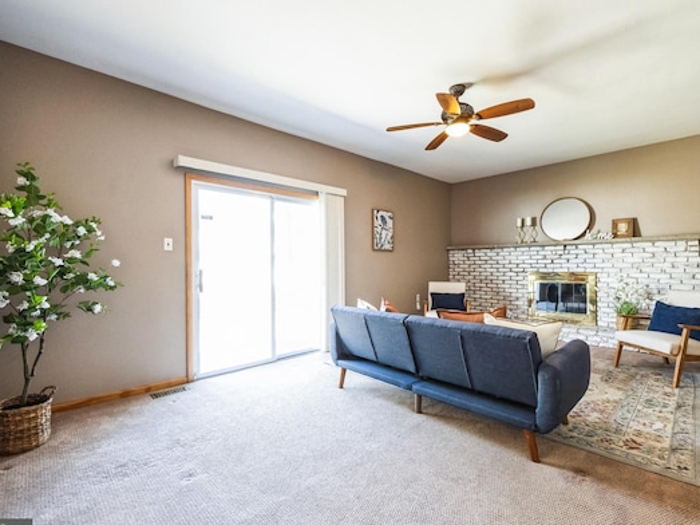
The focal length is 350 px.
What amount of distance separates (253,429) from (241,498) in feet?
2.47

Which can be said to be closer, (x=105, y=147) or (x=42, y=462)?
(x=42, y=462)

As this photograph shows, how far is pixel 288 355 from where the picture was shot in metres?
4.29

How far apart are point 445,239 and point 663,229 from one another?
3.15 m

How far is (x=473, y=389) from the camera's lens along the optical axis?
2298mm

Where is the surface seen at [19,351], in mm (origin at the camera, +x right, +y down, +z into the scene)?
(-2400, 651, 2695)

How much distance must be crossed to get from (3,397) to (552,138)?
5779 millimetres

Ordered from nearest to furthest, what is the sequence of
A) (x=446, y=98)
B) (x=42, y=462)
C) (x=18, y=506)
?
(x=18, y=506), (x=42, y=462), (x=446, y=98)

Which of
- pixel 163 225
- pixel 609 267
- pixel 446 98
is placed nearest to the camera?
pixel 446 98

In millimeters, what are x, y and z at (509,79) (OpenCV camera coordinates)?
(1354, -1542, 2906)

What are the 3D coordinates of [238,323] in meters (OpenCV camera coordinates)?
(-1.23, 0.69, 4.01)

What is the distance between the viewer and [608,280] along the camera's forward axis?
4.71 meters

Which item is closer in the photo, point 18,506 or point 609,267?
point 18,506

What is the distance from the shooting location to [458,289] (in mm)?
5441

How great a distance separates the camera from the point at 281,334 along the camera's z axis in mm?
4369

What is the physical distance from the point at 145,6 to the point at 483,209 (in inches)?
213

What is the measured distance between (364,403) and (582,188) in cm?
456

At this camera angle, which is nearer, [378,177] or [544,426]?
[544,426]

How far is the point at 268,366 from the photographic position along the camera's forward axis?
400cm

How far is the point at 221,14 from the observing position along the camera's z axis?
2276 mm

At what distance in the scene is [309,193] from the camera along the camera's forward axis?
444 centimetres

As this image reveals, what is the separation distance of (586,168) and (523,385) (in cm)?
443

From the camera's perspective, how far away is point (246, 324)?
13.3 ft
